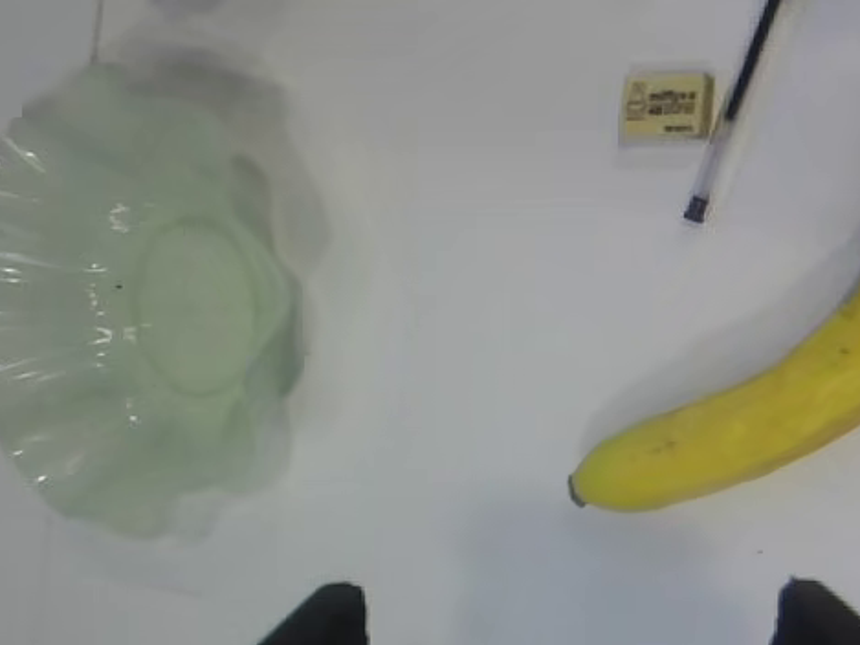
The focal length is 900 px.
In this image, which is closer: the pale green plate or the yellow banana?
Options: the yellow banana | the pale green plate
the yellow banana
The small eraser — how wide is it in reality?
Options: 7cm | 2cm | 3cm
3cm
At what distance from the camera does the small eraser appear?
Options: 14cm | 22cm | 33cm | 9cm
33cm
